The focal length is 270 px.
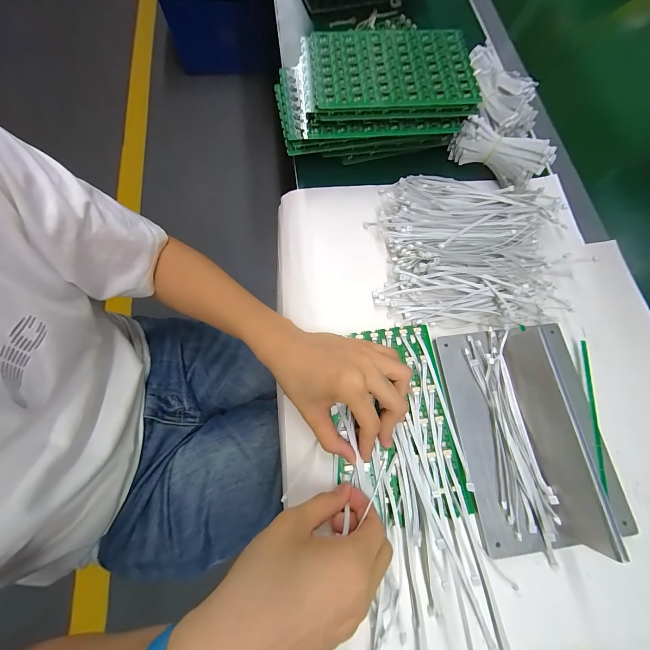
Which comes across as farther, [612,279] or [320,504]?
[612,279]

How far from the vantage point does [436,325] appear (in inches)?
11.93

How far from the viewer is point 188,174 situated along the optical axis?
172.0cm

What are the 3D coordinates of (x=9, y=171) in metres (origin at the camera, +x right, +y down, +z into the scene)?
(-0.232, -0.112, 0.200)

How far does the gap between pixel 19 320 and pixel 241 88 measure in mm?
1697

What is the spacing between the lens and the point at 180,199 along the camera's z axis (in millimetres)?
1765

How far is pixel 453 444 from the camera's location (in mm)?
268

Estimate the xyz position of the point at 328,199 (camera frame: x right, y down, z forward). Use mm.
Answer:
(5, -169, 367)

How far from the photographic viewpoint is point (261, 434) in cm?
36.1

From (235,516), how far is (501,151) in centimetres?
54.9

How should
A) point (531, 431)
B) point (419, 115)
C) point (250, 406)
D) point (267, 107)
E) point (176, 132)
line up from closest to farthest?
point (531, 431)
point (419, 115)
point (250, 406)
point (267, 107)
point (176, 132)

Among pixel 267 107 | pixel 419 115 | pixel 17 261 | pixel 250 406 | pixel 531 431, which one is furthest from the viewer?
pixel 267 107

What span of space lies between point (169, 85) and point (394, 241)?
1.983 meters

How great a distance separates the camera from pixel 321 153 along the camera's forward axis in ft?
1.176

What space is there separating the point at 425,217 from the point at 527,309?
153 millimetres

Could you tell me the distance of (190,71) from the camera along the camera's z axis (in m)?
1.433

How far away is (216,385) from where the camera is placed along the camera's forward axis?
0.414 meters

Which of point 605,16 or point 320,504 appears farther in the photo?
point 605,16

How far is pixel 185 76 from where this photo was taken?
56.31 inches

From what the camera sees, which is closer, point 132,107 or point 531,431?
point 531,431

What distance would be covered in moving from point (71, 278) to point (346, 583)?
1.095 ft

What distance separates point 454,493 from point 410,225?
0.281 meters

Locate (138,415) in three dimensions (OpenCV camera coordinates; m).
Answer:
(-0.227, 0.110, 0.332)
